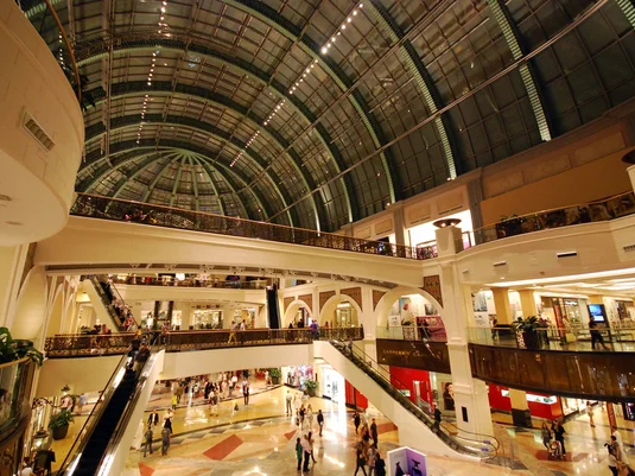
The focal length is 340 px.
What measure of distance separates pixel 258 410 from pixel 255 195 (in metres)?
17.0

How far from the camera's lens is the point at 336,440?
14.0 meters

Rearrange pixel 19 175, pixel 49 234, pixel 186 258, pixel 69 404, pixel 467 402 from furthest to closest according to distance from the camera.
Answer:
pixel 69 404 → pixel 467 402 → pixel 186 258 → pixel 49 234 → pixel 19 175

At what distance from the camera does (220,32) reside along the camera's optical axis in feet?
56.8

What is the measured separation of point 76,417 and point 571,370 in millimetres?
21691

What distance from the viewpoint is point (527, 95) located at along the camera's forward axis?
46.9ft

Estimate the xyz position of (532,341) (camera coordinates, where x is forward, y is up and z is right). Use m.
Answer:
(11.21, -3.38, 7.01)

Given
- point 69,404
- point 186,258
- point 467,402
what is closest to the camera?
point 186,258

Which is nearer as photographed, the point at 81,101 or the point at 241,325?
the point at 81,101

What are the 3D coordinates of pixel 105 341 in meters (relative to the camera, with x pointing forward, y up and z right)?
(11.97, -3.71, -7.64)

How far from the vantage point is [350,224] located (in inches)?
887

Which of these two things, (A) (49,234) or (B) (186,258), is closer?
(A) (49,234)

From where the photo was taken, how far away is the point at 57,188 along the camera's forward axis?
12.7ft

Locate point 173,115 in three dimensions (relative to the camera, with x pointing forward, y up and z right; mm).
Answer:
(23520, 8586, -10102)

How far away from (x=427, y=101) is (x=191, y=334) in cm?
1466

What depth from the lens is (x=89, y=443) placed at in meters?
6.29

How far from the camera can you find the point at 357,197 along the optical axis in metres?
22.4

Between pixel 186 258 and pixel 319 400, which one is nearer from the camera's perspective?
pixel 186 258

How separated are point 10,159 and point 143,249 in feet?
21.5

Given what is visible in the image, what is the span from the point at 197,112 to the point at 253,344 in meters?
17.3

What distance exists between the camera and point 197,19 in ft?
53.3

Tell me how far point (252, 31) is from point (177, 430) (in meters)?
19.6

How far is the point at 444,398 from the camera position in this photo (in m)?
17.9
